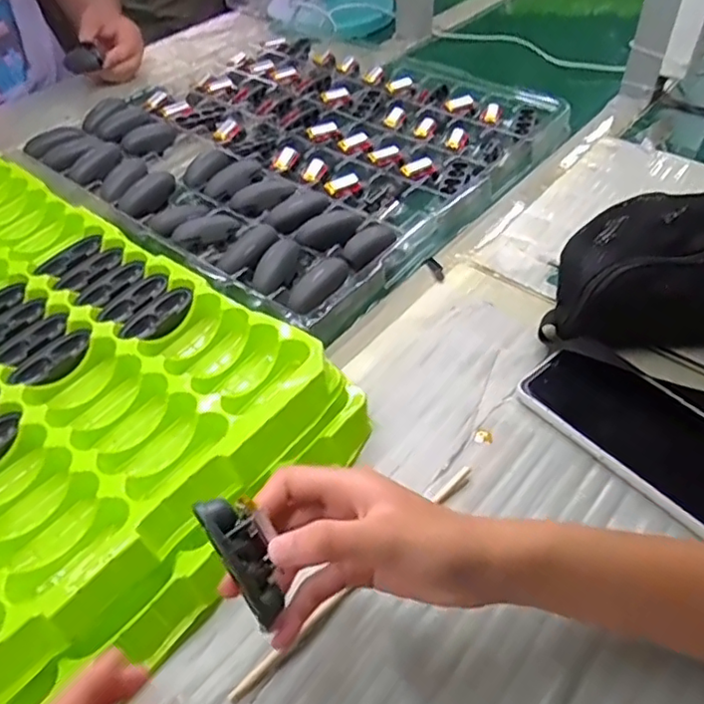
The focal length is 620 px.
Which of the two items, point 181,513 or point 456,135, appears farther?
point 456,135

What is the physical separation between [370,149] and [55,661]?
54.8 cm

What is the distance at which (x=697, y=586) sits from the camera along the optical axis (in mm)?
294

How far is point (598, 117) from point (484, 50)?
264 millimetres

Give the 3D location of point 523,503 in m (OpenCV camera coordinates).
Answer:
(0.110, 0.097, 0.394)

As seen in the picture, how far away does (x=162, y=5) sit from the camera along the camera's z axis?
1.92 meters

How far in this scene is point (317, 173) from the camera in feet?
2.07

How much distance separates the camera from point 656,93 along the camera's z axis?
2.407ft

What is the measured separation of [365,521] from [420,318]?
10.09 inches

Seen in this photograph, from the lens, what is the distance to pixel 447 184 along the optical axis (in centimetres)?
60.8

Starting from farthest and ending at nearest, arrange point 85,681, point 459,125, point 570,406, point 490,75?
point 490,75, point 459,125, point 570,406, point 85,681

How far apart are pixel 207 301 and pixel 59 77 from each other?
61.5 centimetres

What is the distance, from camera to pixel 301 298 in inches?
19.24

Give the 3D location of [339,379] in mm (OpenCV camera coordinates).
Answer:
(-9, 19, 430)

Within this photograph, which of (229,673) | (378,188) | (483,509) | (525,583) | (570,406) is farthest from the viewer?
(378,188)

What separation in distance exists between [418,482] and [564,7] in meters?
1.20

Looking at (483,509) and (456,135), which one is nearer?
(483,509)

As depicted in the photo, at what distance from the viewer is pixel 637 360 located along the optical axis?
1.467 feet

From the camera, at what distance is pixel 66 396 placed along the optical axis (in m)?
0.44

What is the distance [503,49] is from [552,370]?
63.7 centimetres

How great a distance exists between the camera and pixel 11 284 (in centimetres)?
51.1

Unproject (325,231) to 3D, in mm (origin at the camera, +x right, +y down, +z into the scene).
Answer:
(-24, -110, 560)

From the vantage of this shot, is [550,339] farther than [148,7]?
No
